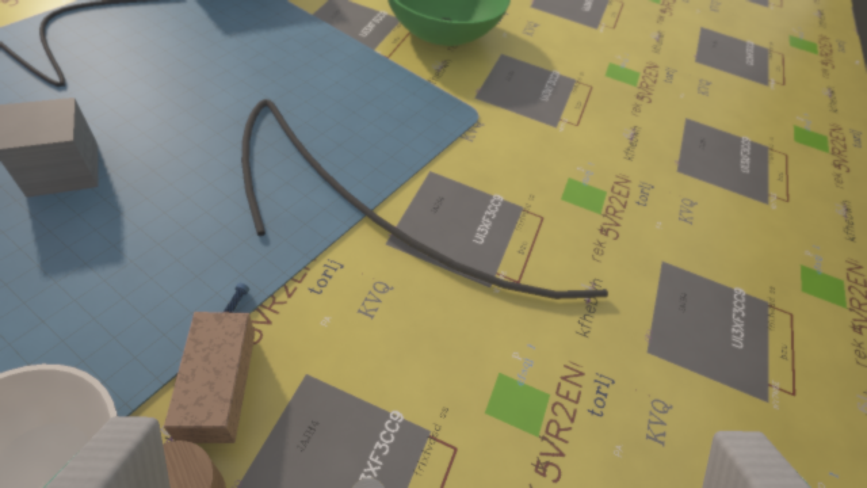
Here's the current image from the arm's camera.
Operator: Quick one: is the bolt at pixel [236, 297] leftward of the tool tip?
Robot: Yes.
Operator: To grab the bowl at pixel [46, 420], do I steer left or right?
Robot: Left.
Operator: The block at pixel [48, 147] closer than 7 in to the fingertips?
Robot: No.
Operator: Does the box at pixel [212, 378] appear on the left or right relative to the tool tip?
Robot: Left.
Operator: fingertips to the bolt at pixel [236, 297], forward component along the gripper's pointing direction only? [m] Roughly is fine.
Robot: 0.25 m.
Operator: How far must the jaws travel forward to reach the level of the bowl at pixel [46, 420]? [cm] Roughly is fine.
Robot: 17 cm.
